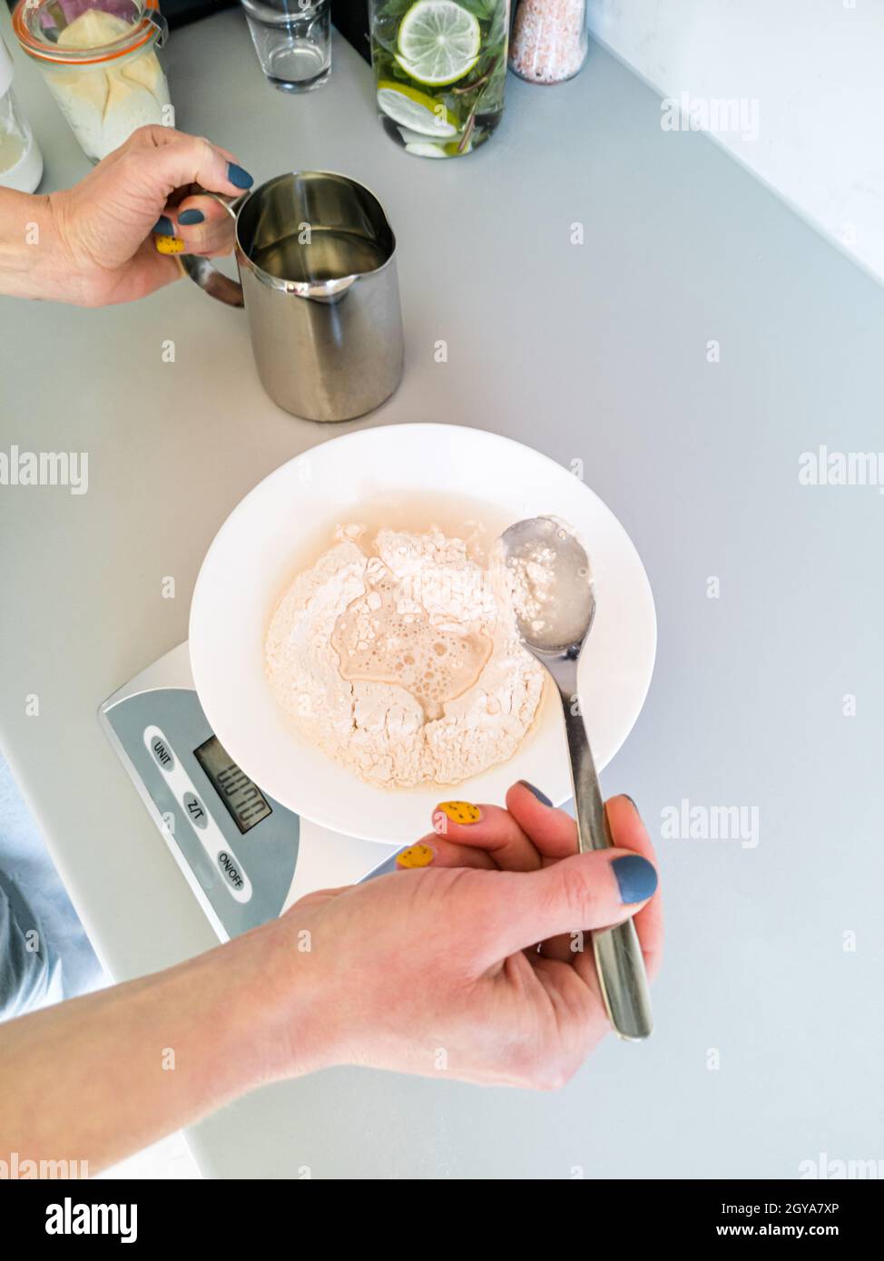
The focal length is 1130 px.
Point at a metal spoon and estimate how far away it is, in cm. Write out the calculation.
Pixel: (561, 661)
Edges: (538, 517), (633, 1040)
Apparent size = sqrt((633 - 538)**2 + (1040 - 517)**2) = 532 px
Real size ~ 21.5 cm
Depth = focal length * real size / apparent size = 1130 * 21.5 / 532 = 45.7 cm
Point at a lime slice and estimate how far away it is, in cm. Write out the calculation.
Pixel: (417, 110)
Edges: (378, 88), (456, 132)
Apparent size = sqrt((456 - 378)**2 + (132 - 88)**2) = 90 px
Real size ~ 5.1 cm
Depth = focal length * real size / apparent size = 1130 * 5.1 / 90 = 64.0 cm
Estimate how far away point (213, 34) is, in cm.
70.4
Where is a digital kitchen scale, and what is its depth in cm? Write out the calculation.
Pixel: (222, 807)
Edges: (116, 691), (303, 895)
Apparent size = sqrt((303 - 116)**2 + (895 - 691)**2) = 277 px
Real size ~ 11.3 cm
Depth = focal length * real size / apparent size = 1130 * 11.3 / 277 = 46.1 cm
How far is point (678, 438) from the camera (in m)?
0.560
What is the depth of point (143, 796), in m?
0.473
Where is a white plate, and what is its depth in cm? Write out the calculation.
Pixel: (334, 497)
Edges: (191, 644), (648, 584)
Apparent size = sqrt((648 - 191)**2 + (644 - 584)**2) = 461 px
Real size ~ 18.8 cm
Depth = focal length * real size / apparent size = 1130 * 18.8 / 461 = 46.1 cm
